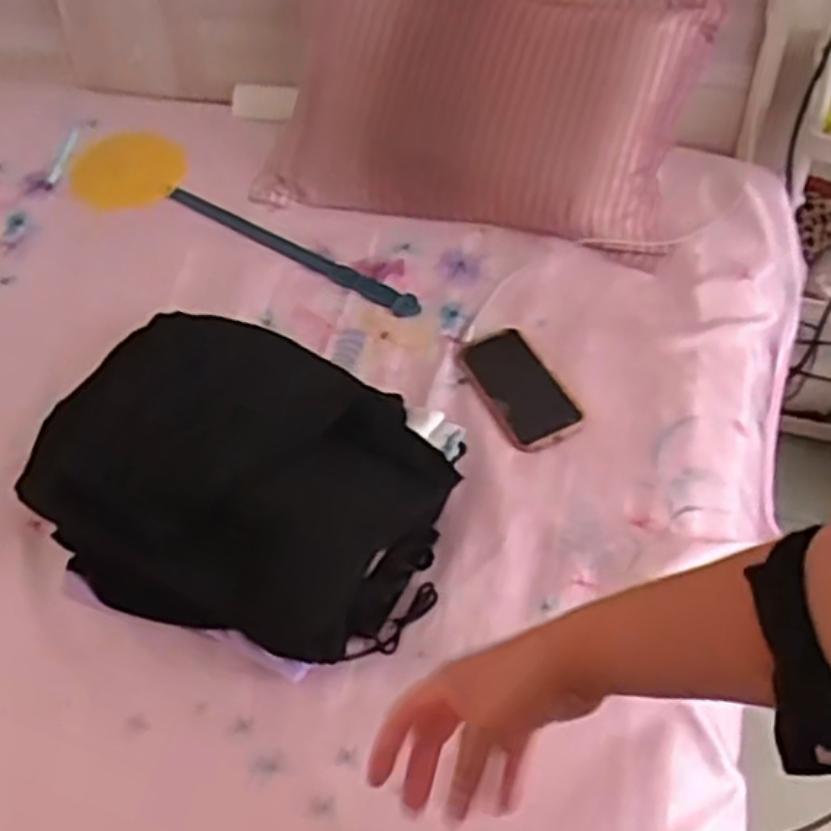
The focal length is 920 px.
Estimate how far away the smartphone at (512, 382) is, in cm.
100.6
